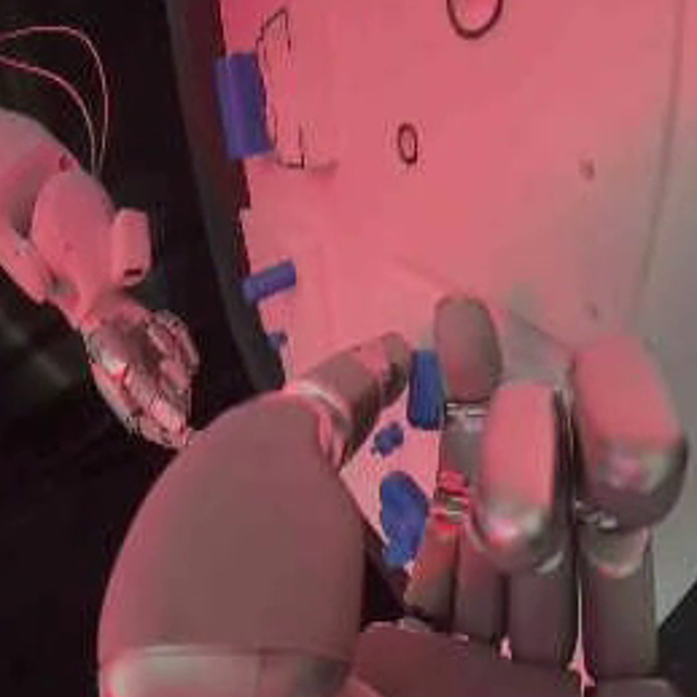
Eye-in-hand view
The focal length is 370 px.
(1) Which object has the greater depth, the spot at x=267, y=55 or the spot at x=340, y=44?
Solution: The spot at x=267, y=55.
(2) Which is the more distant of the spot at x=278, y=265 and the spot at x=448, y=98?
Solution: The spot at x=278, y=265.
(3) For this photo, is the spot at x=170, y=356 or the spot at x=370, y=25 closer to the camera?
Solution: The spot at x=370, y=25.
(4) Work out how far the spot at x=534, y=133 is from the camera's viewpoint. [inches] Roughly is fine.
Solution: 4 inches.
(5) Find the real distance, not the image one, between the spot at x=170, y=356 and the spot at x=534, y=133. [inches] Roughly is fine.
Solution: 12 inches.
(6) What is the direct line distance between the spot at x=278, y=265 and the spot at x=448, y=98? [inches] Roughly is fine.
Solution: 7 inches.
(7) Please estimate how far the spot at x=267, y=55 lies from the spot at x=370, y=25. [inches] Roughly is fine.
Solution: 3 inches.
